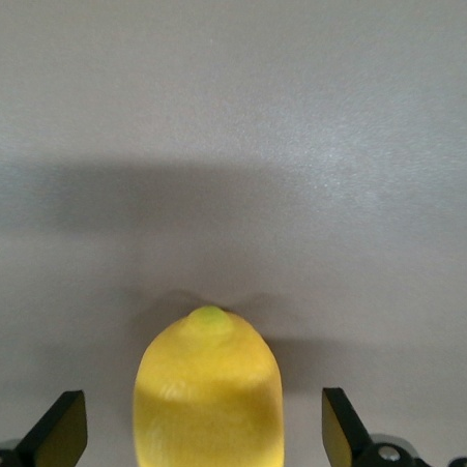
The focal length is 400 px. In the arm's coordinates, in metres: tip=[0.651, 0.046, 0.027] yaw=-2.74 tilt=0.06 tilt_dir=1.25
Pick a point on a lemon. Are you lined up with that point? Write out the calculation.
Lemon: pixel (209, 404)
Going straight down, the gripper lands at: (204, 395)
Offset right in the picture ≈ 0.004 m
Offset up in the picture ≈ 0.010 m, after correcting for the viewing angle (in raw pixels, the point is below the landing spot)
Picture right, in the arm's axes = (cos(yaw), sin(yaw)) = (cos(-2.74), sin(-2.74)) = (-0.920, -0.391)
Picture up, in the arm's axes = (-sin(yaw), cos(yaw)) = (0.391, -0.920)
Move = offset right × picture right + offset up × picture up = 0.004 × (-0.920, -0.391) + 0.010 × (0.391, -0.920) = (0.000, -0.011) m
Target = tip + move = (0.651, 0.046) + (0.000, -0.011) = (0.651, 0.035) m
Length of the move = √(0.000² + (-0.011)²) = 0.011 m
Lined up (within 0.02 m)? 0.011 < 0.02, so yes
